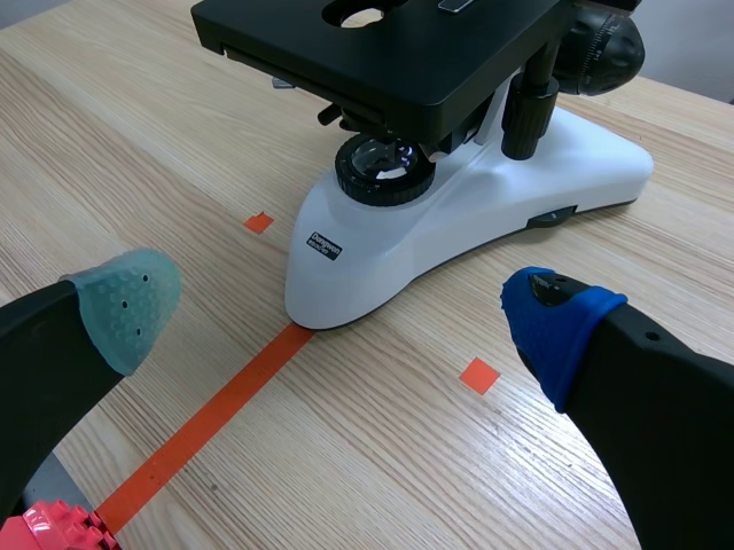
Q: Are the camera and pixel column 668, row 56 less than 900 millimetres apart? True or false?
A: False.
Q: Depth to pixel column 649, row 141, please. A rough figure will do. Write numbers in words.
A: Four hundred twenty millimetres.
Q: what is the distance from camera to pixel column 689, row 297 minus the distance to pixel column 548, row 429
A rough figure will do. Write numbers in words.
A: Fifty millimetres.
